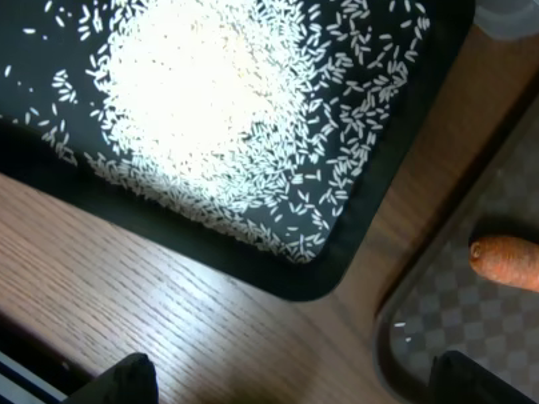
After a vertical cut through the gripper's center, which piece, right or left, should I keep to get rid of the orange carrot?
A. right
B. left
B
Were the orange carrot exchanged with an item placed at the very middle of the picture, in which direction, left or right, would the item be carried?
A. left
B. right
B
